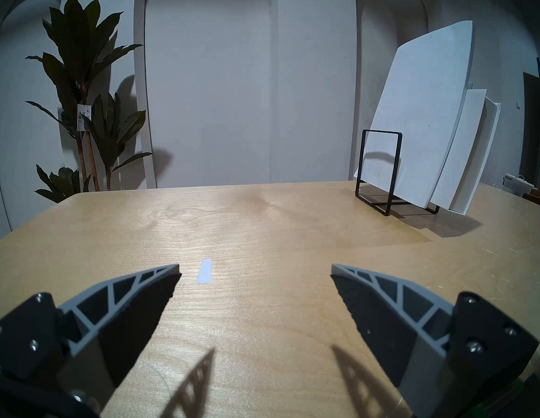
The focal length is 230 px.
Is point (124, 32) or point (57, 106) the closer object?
point (124, 32)

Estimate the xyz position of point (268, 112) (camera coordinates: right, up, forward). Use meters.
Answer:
(-0.005, 0.637, 1.467)

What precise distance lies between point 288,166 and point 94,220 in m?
1.186

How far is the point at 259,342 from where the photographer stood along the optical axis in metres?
0.160

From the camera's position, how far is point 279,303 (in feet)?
0.650

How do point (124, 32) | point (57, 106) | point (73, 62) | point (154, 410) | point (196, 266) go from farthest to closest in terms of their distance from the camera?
point (57, 106) > point (124, 32) > point (73, 62) > point (196, 266) > point (154, 410)

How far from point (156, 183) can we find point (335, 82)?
132.0 cm

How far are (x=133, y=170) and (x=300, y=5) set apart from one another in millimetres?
1366

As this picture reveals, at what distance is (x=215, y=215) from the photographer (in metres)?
0.384

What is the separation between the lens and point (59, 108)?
1.077 meters

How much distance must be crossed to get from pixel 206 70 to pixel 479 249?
60.80 inches

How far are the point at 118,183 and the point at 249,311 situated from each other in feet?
4.645

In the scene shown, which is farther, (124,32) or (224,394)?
(124,32)

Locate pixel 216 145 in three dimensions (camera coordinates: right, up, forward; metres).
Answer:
(-0.356, 0.422, 1.476)

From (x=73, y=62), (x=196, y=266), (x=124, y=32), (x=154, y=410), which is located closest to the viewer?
(x=154, y=410)

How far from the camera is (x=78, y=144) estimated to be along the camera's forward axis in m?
0.983

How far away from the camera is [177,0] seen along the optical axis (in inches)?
44.69

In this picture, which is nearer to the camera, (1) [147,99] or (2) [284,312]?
(2) [284,312]

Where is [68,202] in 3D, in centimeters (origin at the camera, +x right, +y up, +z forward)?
(-44.7, 1.3, 43.8)

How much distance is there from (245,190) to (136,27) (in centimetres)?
127.9

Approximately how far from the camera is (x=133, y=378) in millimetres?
124

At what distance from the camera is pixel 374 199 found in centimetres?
47.4

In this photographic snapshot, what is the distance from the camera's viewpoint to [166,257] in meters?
0.262
